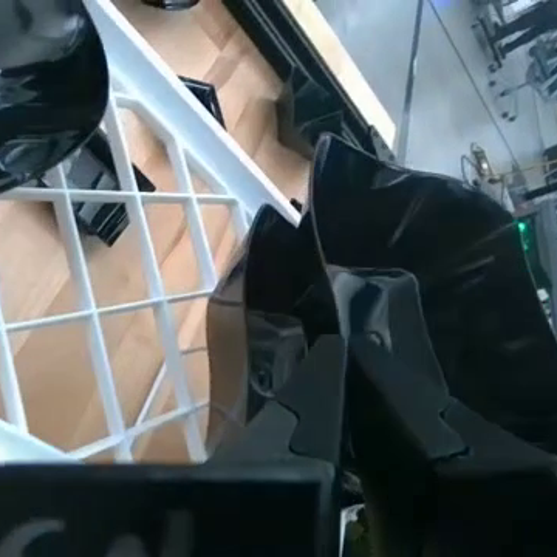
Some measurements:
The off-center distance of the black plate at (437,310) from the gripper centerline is 4 cm to the right.
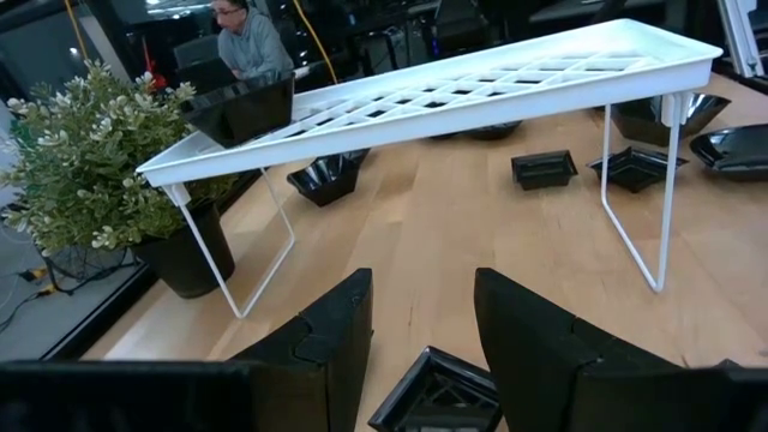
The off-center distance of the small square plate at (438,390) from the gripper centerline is 2 cm to the right.
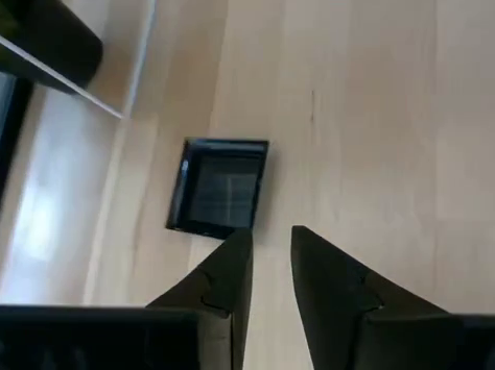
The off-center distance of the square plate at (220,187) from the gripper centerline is 2 cm to the left.
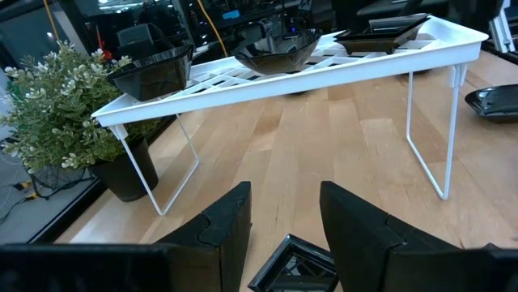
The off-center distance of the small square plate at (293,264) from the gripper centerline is 2 cm to the right.
